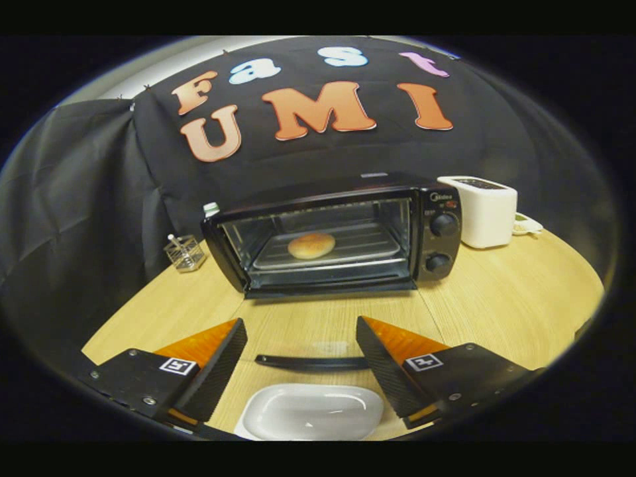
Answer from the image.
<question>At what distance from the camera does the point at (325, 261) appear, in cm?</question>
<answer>33.5 centimetres</answer>
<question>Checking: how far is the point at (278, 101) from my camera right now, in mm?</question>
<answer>578 millimetres</answer>
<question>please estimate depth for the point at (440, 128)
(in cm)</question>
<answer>56.6 centimetres</answer>
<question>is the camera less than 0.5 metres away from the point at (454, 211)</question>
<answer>Yes</answer>
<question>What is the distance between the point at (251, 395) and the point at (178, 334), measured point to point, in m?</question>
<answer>0.210 metres</answer>
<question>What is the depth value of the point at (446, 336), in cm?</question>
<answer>19.4 centimetres</answer>
